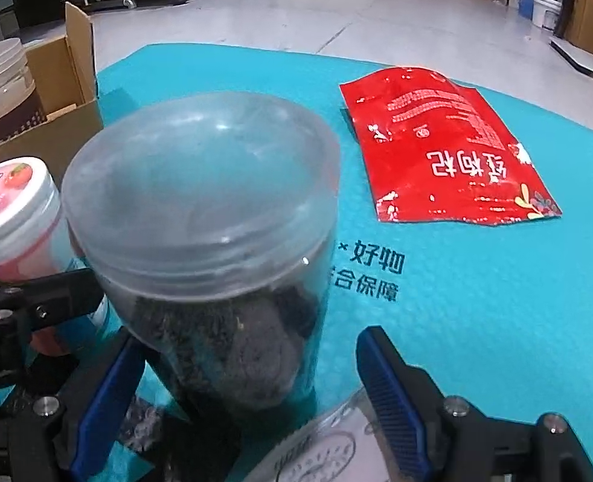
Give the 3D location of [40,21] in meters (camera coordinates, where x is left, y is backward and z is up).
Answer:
(0.969, -1.002, 0.867)

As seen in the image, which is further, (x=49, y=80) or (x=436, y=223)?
(x=49, y=80)

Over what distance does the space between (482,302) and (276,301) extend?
0.140 meters

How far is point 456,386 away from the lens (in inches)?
5.60

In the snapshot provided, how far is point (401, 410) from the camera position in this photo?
0.261ft

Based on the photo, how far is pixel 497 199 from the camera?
0.220 m

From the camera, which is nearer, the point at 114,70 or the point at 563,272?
the point at 563,272

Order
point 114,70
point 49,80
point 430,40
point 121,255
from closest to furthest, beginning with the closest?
point 121,255
point 49,80
point 114,70
point 430,40

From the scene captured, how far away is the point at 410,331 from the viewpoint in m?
0.162

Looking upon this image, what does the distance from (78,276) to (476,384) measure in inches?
6.46

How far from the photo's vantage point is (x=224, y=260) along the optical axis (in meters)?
0.066

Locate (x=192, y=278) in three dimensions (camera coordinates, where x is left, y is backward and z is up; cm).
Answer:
(1.9, -6.6, -0.7)

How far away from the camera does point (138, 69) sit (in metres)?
0.389

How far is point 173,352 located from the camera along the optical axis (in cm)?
8.1

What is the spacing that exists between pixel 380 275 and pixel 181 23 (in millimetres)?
678

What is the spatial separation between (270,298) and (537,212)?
0.741 feet

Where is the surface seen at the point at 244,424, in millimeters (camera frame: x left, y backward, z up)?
(17, -122, -66)

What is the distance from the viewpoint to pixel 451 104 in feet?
0.852

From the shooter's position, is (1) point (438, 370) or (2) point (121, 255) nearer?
(2) point (121, 255)

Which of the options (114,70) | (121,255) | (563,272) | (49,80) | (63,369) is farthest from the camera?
(114,70)

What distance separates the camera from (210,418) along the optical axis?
0.120 metres

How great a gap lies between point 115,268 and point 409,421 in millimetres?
72

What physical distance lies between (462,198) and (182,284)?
0.201 meters
